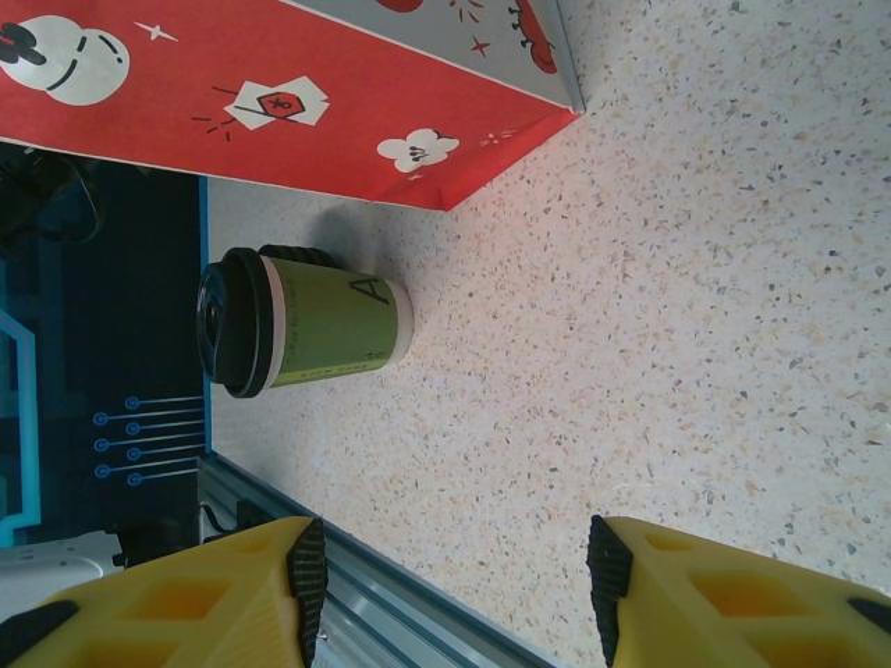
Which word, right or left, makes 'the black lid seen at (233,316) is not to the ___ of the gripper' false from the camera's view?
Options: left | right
left
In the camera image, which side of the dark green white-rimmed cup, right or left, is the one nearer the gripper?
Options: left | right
right
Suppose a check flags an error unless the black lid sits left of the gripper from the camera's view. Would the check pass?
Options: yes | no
yes
